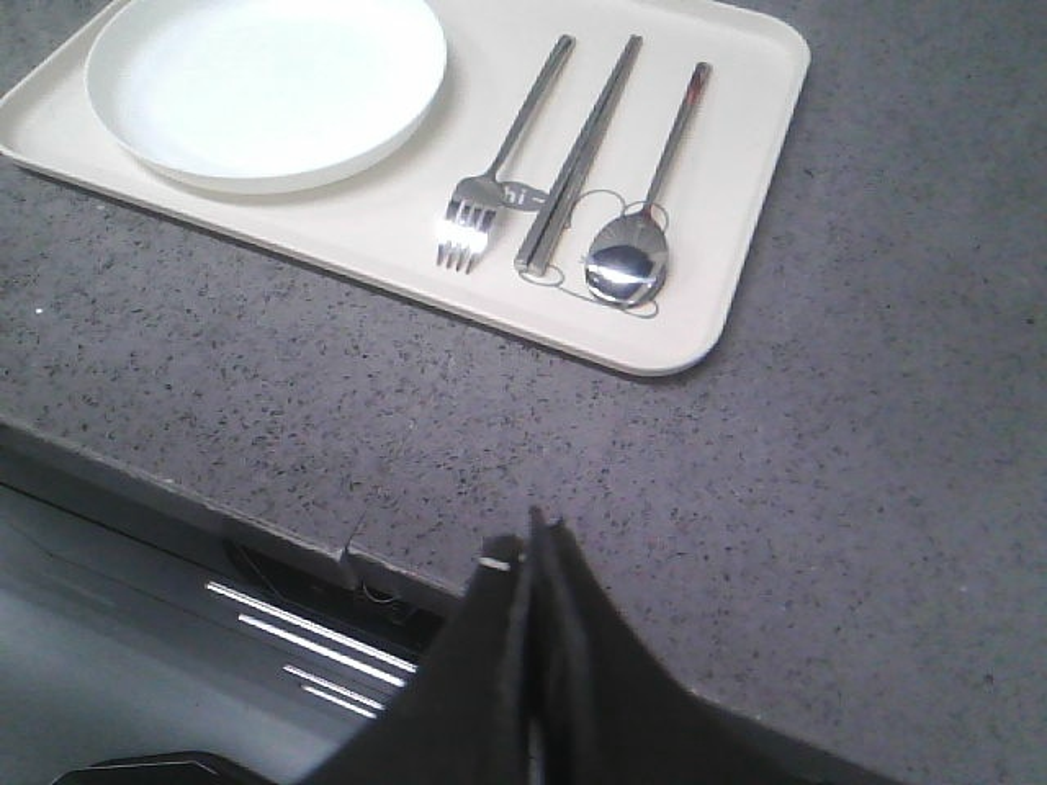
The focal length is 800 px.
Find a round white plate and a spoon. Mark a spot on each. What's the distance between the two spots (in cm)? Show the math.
Round white plate: pixel (241, 97), depth ≈ 43.2 cm
Spoon: pixel (627, 257), depth ≈ 37.3 cm
Difference in the image plane ≈ 21.9 cm
Depth difference = 43.2 - 37.3 = 5.9 cm
Distance = √(difference in the image plane² + depth difference²) = √(21.9² + 5.9²) = 22.7 cm
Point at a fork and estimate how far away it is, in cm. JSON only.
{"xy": [478, 197], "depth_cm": 38.2}
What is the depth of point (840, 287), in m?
0.381
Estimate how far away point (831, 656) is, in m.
0.288
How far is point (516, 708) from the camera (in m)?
0.073
